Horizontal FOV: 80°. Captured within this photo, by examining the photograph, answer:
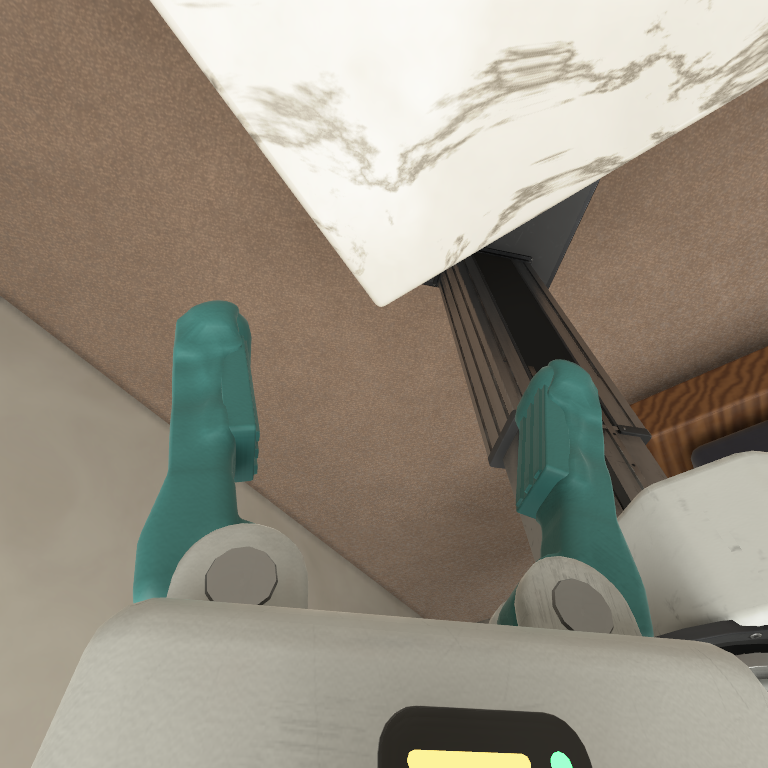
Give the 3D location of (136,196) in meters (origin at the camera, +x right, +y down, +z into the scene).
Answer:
(-0.705, -0.534, 1.307)

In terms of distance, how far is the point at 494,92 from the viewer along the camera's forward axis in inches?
20.28

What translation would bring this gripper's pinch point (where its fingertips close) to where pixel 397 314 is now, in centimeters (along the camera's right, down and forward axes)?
(4.4, -23.3, 144.9)

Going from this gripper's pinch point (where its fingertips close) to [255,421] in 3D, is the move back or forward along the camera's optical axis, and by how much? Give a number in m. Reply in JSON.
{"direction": "back", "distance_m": 0.037}

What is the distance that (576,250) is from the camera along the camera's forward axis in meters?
1.453

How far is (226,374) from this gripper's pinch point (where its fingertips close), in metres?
0.045

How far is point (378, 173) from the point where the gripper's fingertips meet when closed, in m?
0.508

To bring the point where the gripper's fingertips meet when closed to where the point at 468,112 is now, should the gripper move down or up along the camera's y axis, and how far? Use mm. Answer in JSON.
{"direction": "up", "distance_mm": 306}

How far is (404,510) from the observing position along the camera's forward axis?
2245 millimetres

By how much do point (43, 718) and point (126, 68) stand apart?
1577 millimetres

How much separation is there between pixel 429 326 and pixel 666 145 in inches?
33.23

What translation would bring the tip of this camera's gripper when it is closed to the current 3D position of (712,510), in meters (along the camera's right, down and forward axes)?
(0.163, 0.069, 0.108)

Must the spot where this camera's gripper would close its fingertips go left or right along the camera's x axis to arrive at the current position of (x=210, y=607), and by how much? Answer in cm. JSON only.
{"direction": "left", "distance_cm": 2.0}

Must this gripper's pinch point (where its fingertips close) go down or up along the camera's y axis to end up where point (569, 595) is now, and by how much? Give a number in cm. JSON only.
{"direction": "down", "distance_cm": 3.7}

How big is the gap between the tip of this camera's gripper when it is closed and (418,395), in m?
1.681

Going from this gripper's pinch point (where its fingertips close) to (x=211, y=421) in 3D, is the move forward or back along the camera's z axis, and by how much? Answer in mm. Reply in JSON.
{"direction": "back", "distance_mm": 40}

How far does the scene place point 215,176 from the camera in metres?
1.282

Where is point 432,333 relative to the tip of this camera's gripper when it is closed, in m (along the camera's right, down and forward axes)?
(0.169, -0.173, 1.501)

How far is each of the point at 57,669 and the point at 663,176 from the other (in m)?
2.102

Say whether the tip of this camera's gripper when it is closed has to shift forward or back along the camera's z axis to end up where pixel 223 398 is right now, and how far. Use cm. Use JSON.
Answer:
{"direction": "back", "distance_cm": 3.5}
